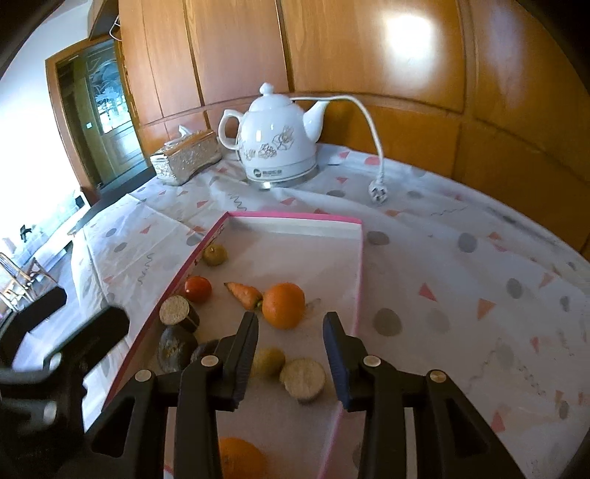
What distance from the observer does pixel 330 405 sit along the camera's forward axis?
5.71 inches

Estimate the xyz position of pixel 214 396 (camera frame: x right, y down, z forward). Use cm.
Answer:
(-2.5, 4.7, 6.3)

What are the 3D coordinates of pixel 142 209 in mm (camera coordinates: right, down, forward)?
(-348, -111, 443)

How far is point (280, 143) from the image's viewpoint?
1.137 feet

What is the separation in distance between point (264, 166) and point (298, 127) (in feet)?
0.30

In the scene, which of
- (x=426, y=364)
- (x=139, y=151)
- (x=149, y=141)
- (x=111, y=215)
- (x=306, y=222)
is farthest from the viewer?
(x=139, y=151)

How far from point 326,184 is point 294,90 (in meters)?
0.26

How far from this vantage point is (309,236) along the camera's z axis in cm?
28.4

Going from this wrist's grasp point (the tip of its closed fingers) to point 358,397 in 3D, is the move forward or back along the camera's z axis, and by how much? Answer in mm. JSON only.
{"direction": "back", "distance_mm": 66}

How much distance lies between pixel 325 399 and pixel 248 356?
101mm

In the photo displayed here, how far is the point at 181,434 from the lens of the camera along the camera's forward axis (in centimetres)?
4.1

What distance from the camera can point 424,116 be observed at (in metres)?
0.30

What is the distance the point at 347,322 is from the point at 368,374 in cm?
13.1

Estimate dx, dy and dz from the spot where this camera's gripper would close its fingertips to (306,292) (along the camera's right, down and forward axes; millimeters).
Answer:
(15, -1, 97)

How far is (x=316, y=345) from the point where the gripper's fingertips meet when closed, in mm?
72

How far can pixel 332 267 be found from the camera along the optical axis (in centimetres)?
24.5

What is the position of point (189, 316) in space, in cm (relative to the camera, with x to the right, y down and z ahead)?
(-9.5, 5.7, 19.4)

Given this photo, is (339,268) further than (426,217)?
No

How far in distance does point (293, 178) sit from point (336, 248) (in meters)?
0.20

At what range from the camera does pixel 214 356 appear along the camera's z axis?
0.08m

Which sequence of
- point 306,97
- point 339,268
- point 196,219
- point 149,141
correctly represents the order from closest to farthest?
point 339,268, point 196,219, point 306,97, point 149,141

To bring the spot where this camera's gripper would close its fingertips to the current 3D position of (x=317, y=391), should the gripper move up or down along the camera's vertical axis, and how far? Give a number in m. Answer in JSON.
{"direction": "down", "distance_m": 0.055}

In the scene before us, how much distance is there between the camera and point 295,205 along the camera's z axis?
1.098 feet

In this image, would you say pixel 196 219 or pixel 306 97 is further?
pixel 306 97

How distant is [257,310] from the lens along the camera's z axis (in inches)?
8.41

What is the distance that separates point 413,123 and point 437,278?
0.30 m

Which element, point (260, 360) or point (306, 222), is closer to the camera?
point (260, 360)
